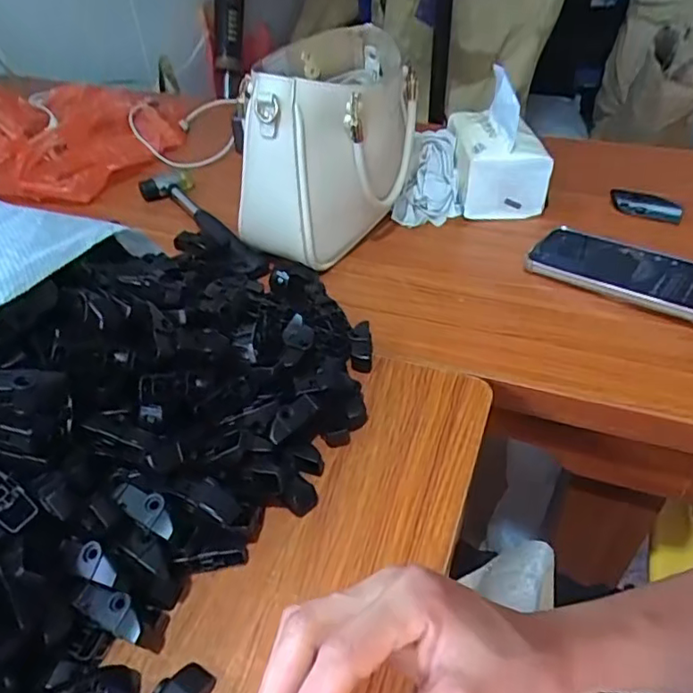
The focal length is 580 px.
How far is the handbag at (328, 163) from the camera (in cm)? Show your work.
Edge pixels: (326, 30), (326, 270)
Actual size ~ 24.5 cm
Size in pixels = 270 - 30 = 240 px
Depth = focal length * actual size / size in pixels = 580 * 24.5 / 240 = 59.2 cm
